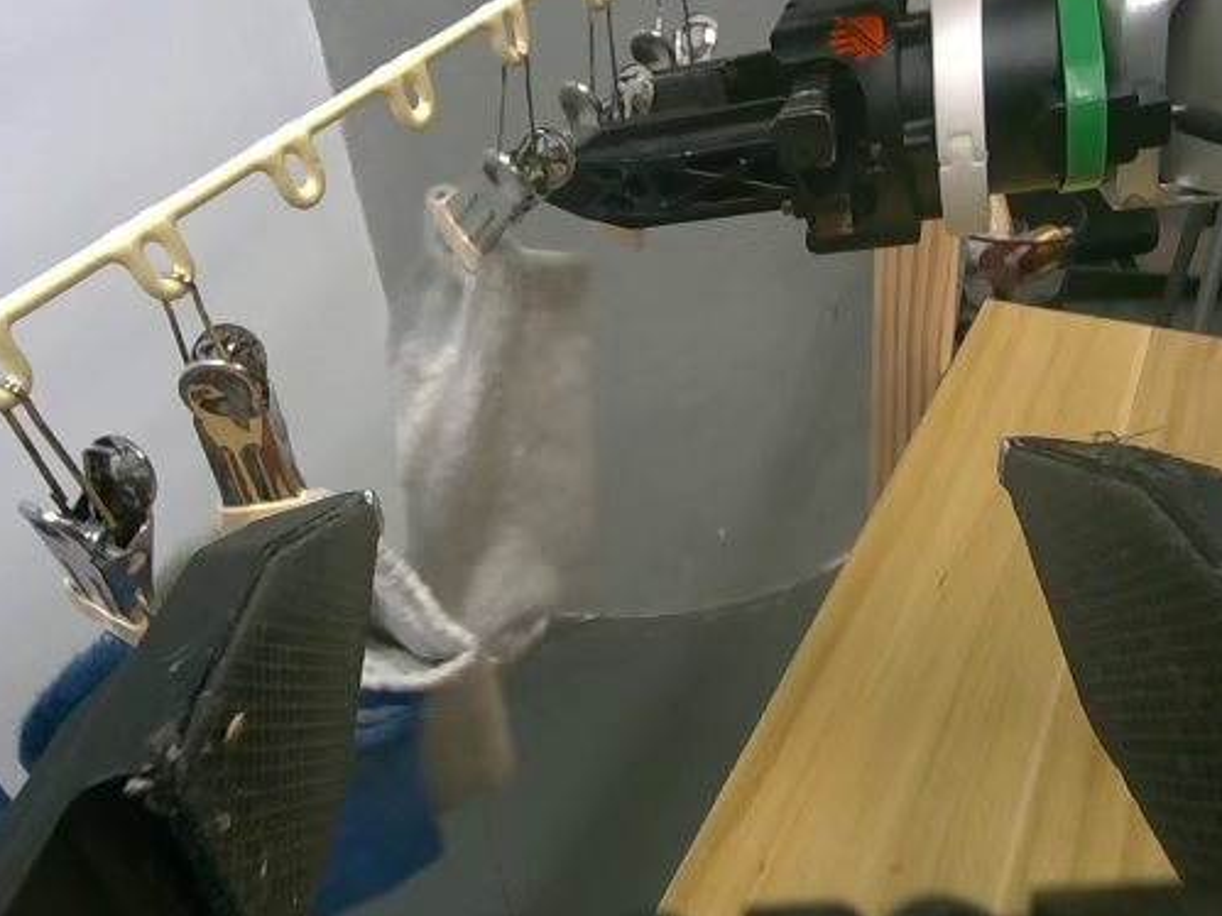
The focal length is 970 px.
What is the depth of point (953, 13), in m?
0.215
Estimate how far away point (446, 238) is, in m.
0.269
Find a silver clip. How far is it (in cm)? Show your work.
Location: (224, 385)
Opposite edges: (197, 427), (277, 404)
Size in pixels = √((277 − 197)² + (427 − 404)²) = 83 px
True size ≈ 1.6 cm
Distance = focal length × true size ÷ size in pixels = 970 × 1.6 ÷ 83 = 18.7 cm
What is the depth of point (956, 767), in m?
0.343
